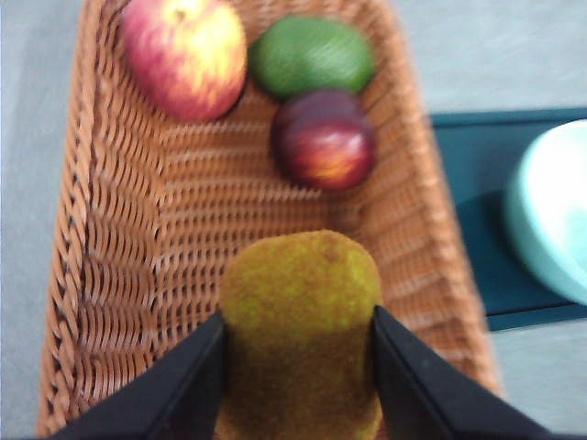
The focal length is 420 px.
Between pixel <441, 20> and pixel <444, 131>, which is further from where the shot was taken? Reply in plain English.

Probably pixel <441, 20>.

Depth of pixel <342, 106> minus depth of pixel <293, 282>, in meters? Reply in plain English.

Something like 0.141 m.

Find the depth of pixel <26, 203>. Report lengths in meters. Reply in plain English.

Looks like 0.262 m.

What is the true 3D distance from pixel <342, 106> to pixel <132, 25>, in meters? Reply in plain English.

0.129 m

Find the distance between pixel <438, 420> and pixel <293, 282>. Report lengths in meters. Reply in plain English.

~0.044 m

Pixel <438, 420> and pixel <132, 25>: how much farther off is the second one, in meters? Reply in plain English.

Close to 0.167 m.

